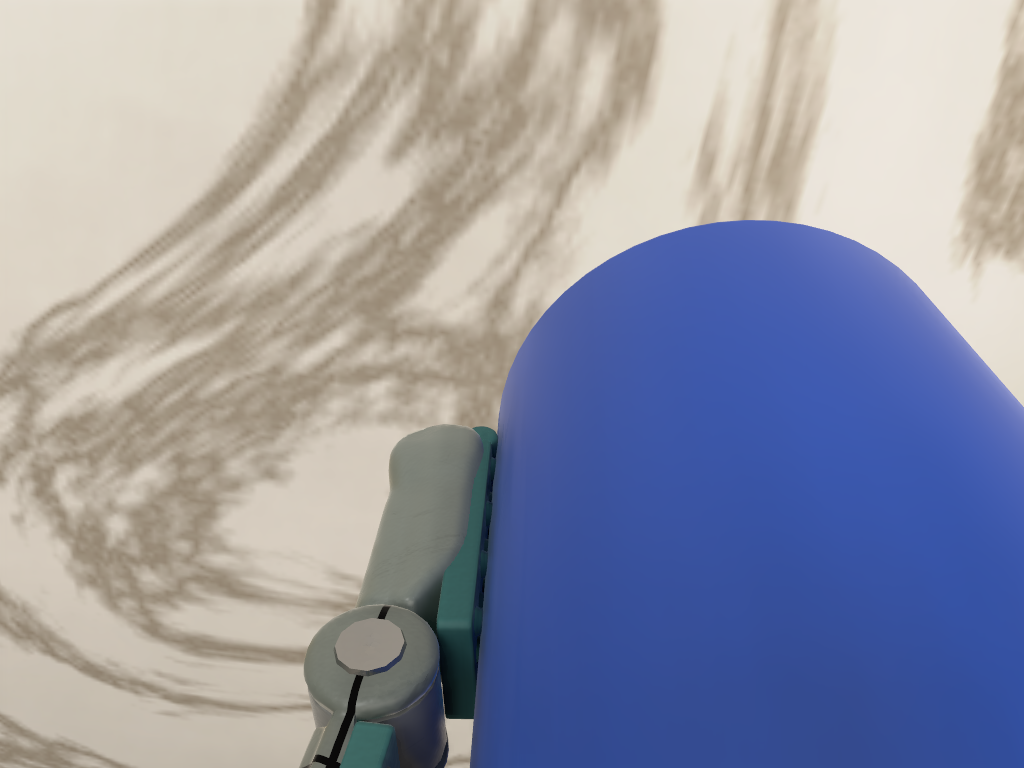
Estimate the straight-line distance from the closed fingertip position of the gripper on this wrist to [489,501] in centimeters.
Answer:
0.5

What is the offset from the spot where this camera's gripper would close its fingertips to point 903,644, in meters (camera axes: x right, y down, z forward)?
(0.024, -0.002, -0.060)

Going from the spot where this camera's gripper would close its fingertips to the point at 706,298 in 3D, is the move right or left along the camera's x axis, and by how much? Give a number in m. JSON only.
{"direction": "right", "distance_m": 0.020}

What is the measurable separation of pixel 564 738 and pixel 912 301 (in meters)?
0.065

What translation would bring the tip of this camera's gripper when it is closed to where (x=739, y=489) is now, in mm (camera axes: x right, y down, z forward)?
(18, -9, -44)

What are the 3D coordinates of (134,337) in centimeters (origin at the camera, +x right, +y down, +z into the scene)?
(-13.4, -1.7, 34.6)

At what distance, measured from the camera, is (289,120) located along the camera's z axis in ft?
0.993

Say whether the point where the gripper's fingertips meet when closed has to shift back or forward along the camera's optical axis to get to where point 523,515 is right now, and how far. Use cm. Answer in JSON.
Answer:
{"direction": "back", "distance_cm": 2.4}

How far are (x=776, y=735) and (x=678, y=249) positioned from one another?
0.222 feet

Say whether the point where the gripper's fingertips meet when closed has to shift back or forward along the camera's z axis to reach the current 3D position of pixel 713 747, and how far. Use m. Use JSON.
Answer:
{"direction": "back", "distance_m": 0.061}

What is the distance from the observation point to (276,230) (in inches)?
12.71

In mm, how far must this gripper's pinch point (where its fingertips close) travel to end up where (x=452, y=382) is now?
236

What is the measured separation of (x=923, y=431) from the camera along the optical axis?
0.079 m

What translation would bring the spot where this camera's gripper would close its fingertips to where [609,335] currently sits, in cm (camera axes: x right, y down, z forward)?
(1.1, -2.3, -1.4)

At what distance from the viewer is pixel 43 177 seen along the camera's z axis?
0.315 m

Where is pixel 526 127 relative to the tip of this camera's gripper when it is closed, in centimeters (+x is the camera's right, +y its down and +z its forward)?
(0.5, -9.7, 18.3)

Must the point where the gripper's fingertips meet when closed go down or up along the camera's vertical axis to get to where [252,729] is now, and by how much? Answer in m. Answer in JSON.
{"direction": "down", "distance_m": 0.146}

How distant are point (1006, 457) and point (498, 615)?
0.045m

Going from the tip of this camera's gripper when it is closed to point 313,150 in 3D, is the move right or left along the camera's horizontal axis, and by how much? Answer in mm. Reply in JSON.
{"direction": "left", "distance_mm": 63}

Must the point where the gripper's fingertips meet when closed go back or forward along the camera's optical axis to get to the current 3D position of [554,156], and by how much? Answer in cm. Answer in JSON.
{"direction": "forward", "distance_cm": 18.8}
